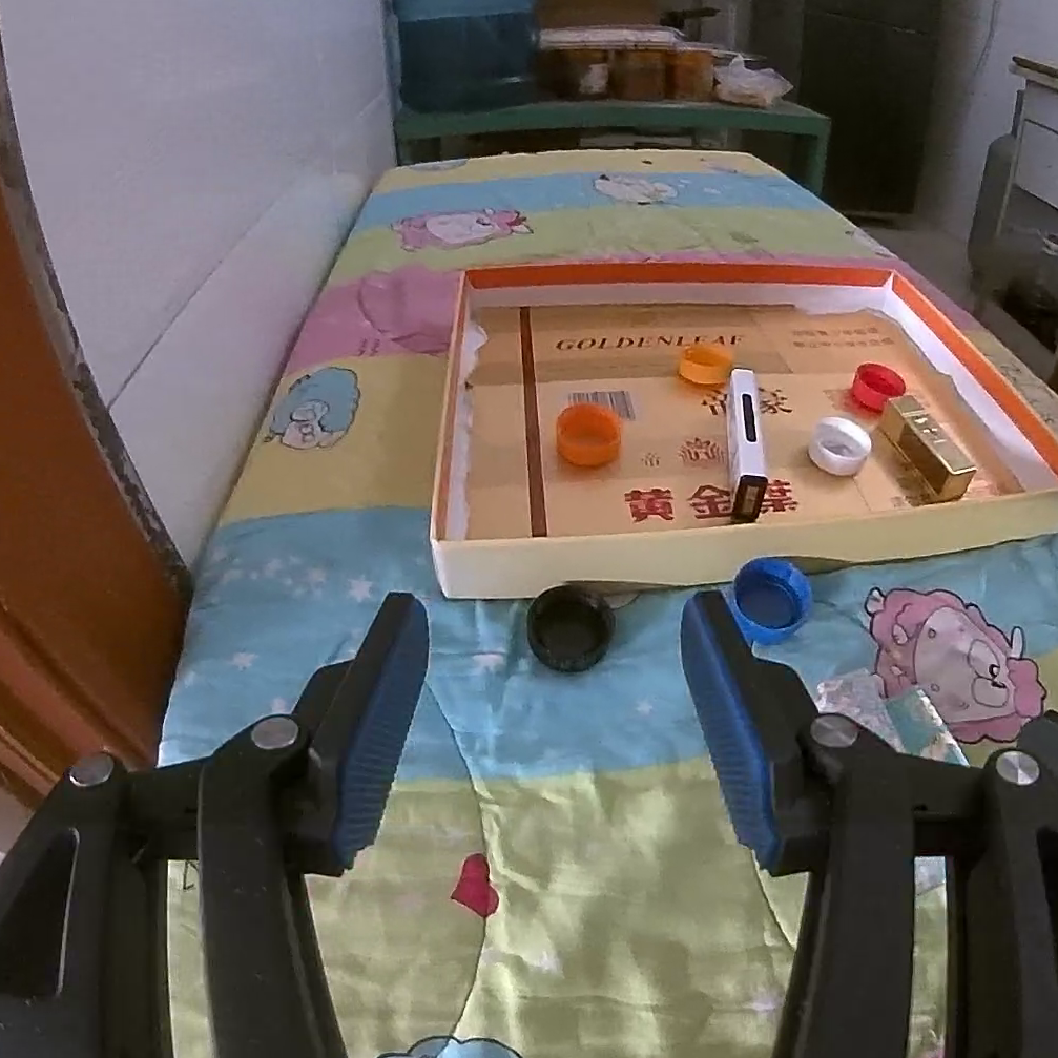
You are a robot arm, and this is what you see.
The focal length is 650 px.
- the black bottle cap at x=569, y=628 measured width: 1.2 inches
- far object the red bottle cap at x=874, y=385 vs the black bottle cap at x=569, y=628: The red bottle cap
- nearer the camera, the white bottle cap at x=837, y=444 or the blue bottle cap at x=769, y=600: The blue bottle cap
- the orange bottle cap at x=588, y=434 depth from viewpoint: 11.9 inches
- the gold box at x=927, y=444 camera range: 10.9 inches
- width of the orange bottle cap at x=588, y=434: 1.2 inches
